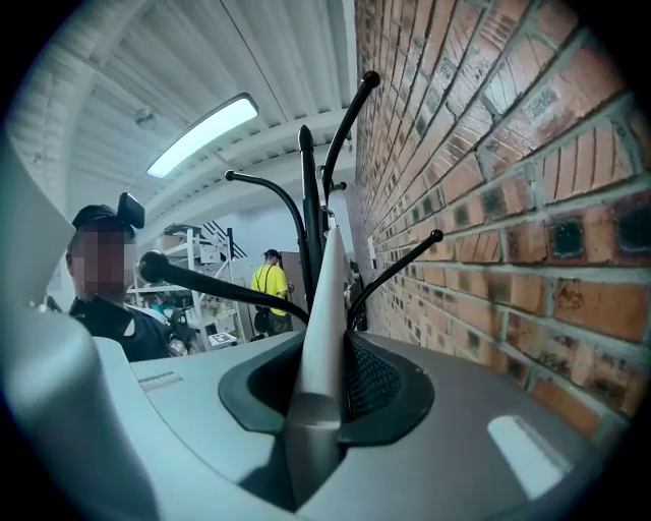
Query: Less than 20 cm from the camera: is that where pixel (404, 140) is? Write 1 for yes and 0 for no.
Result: 0
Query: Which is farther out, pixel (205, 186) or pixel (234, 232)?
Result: pixel (234, 232)
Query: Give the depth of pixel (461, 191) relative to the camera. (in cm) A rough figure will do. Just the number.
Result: 21
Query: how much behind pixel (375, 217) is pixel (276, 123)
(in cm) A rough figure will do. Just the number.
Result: 19
